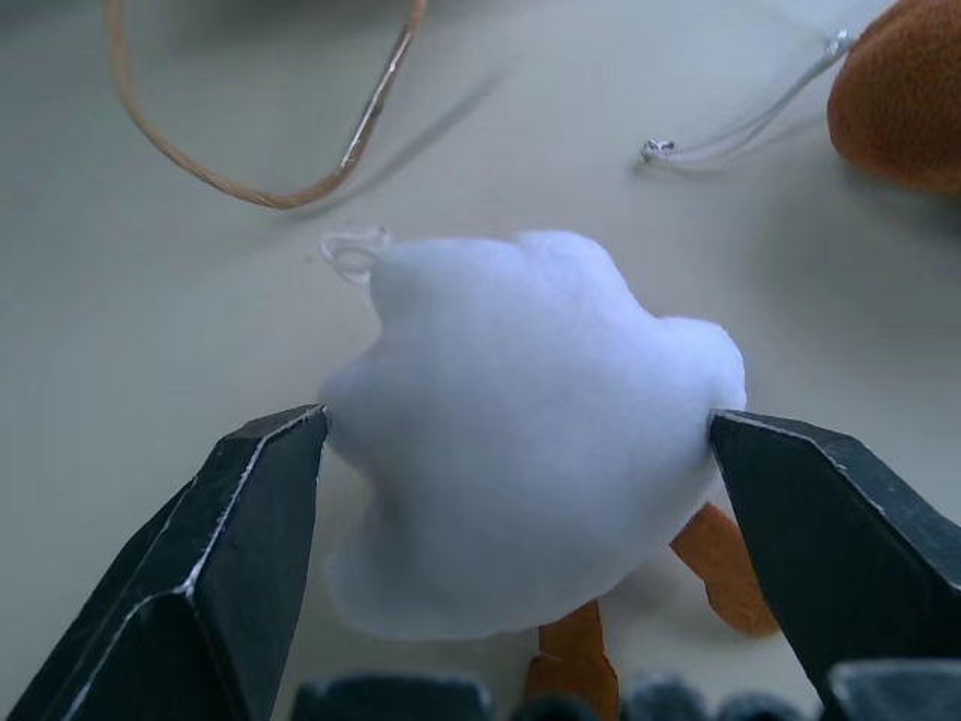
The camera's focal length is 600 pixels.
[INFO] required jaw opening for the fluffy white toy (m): 0.06
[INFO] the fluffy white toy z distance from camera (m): 0.09
